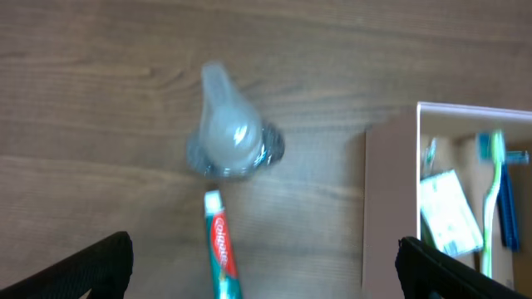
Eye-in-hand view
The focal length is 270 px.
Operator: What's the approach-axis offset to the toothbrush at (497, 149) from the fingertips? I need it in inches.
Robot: Roughly 7.2 in.
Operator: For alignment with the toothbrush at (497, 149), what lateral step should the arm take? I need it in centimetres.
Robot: 24.3 cm right.
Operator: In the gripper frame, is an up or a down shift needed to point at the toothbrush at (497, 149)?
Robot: Down.
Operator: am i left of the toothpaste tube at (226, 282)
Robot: No.
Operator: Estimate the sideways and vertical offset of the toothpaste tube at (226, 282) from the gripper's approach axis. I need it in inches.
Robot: 1.7 in left and 6.9 in down.
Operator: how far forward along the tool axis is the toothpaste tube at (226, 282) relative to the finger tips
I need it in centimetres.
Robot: Roughly 12.1 cm.
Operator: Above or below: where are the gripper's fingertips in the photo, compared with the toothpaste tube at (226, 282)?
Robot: Above.
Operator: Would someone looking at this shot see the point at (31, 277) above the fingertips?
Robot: No.
